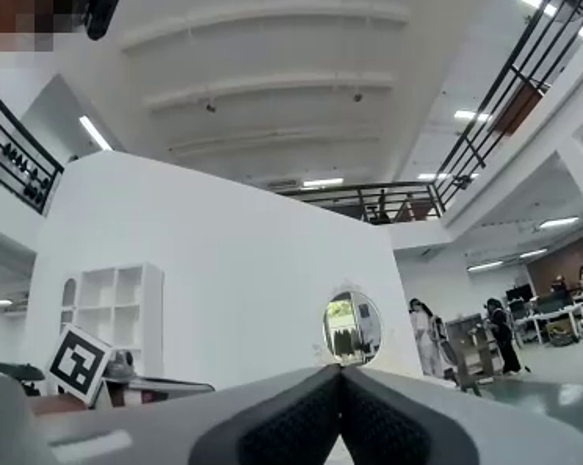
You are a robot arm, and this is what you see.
Query: Which of the spot at pixel <447, 234> and the spot at pixel <344, 201> is the camera farther from?
Result: the spot at pixel <344, 201>
Query: Distance, the spot at pixel <480, 359> to the spot at pixel <447, 234>?
Result: 259 cm
Query: What's the additional depth of the spot at pixel <444, 97> compared with the spot at pixel <281, 252>?
Result: 206 cm
Query: please estimate depth for the spot at pixel <527, 151>
Result: 166 cm
Query: Tell me: the spot at pixel <480, 359> or the spot at pixel <525, 262>, which is nearer the camera?
Result: the spot at pixel <480, 359>
